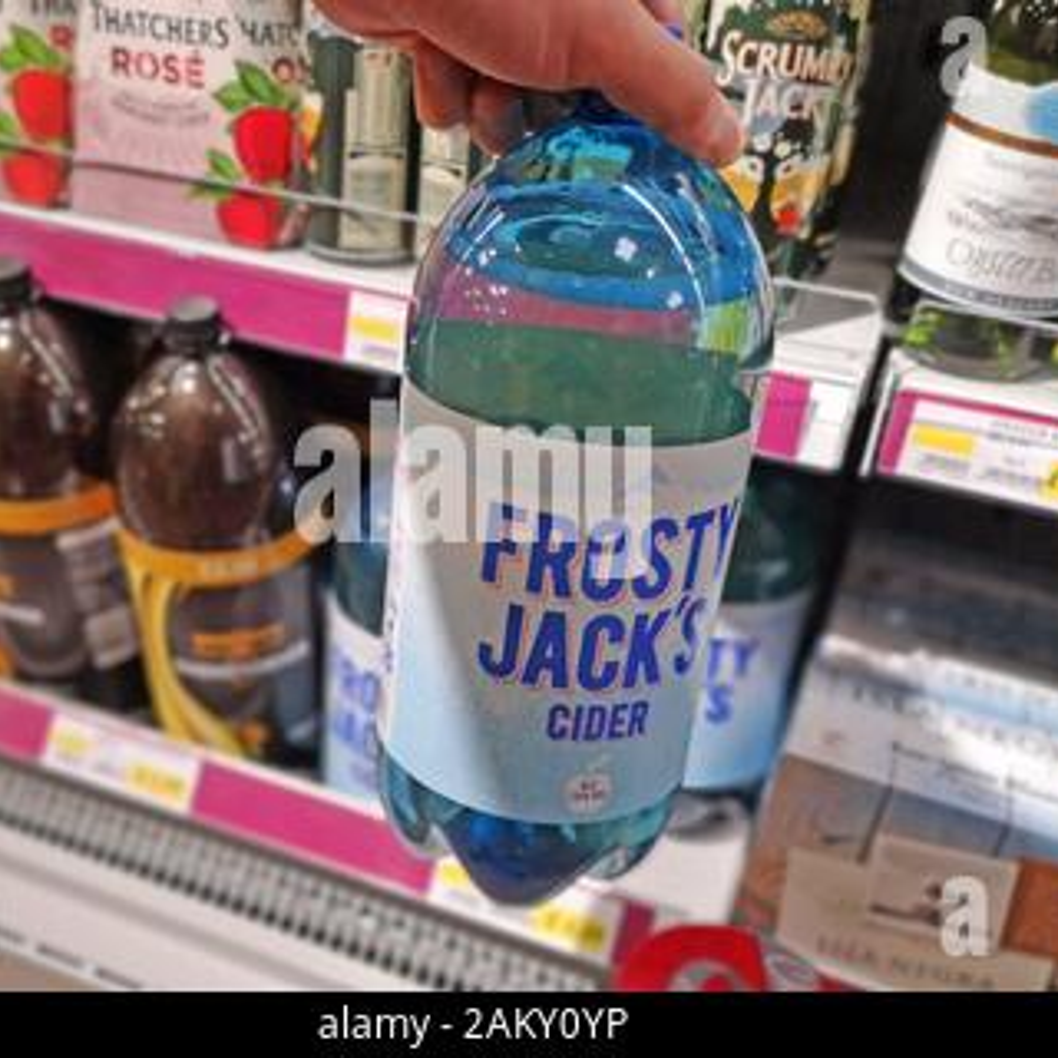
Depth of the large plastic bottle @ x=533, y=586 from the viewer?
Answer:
About 0.672 metres
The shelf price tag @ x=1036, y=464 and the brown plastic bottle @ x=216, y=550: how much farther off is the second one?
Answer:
About 0.188 metres
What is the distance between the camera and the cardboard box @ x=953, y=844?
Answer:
About 0.894 metres
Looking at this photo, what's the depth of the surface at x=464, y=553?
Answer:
About 0.682 metres
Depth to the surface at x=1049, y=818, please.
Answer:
About 0.879 metres
